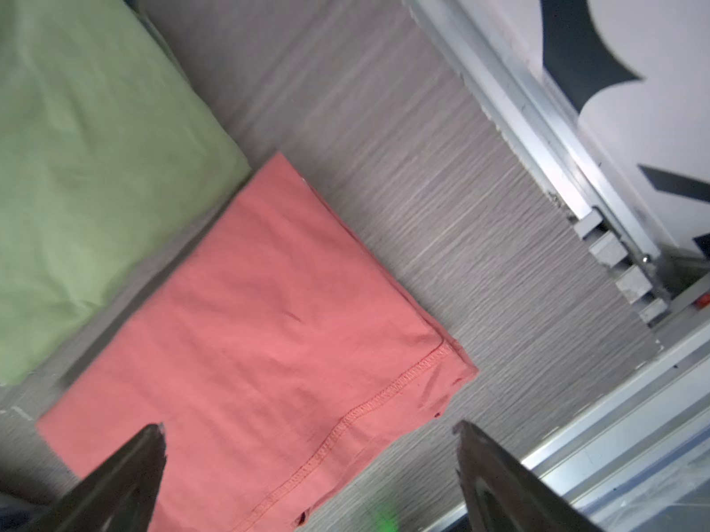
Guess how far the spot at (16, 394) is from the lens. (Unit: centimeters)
19.9
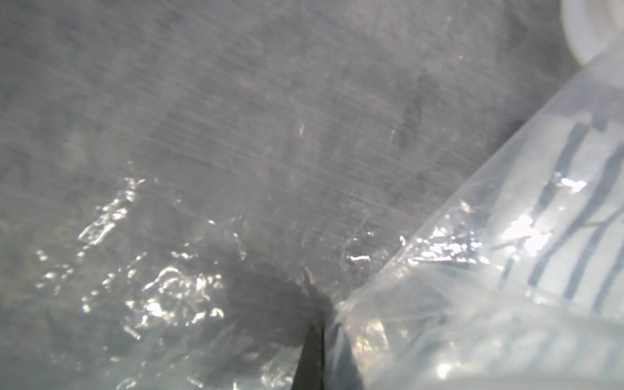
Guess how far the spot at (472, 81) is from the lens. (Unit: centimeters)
8.9
